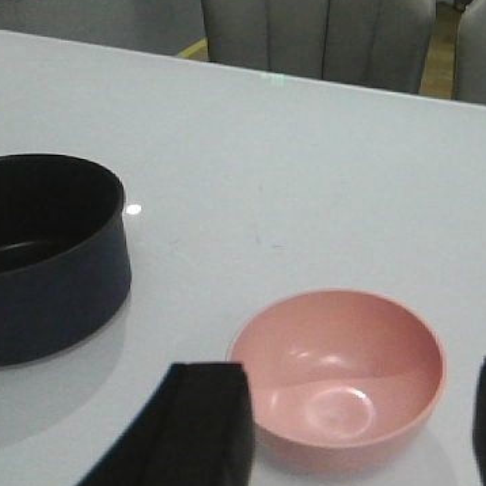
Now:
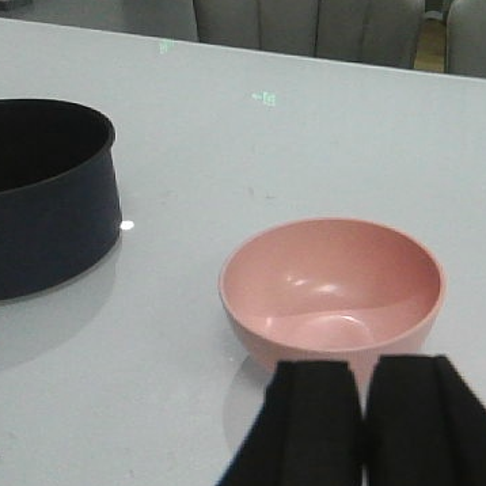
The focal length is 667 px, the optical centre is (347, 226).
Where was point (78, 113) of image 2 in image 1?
[87, 169]
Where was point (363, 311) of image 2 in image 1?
[367, 381]
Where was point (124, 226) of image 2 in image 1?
[133, 280]
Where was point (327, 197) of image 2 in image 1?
[333, 246]
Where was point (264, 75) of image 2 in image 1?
[272, 100]
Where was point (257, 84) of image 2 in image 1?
[265, 112]
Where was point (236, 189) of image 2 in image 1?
[243, 236]
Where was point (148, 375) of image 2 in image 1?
hidden
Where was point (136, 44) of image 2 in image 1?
[145, 63]
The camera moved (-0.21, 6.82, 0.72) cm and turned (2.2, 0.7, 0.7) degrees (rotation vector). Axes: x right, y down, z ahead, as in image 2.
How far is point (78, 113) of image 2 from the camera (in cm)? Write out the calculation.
Match in image 1: (87, 169)
Lens distortion: small
With the camera's turn undone = (87, 169) rotated by (-2.2, -0.7, -0.7) degrees = (78, 198)
Shift in y = 198 - 113 = 85 px
Pixels from centre = 198 - 226 = -28 px
Depth = (focal length * move down - pixels from centre * move ahead) / shift = (667 * 6.82 - (-28) * 0.72) / 85 = (4548.94 - (-20.16)) / 85 = 4569.1 / 85 = 53.8 cm
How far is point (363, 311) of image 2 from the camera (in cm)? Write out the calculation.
Match in image 1: (367, 381)
Lens distortion: small
With the camera's turn undone = (367, 381) rotated by (-2.2, -0.7, -0.7) degrees = (361, 408)
Shift in y = 408 - 311 = 97 px
Pixels from centre = 408 - 226 = 182 px
Depth = (focal length * move down - pixels from centre * move ahead) / shift = (667 * 6.82 - 182 * 0.72) / 97 = (4548.94 - 131.04) / 97 = 4417.9 / 97 = 45.5 cm
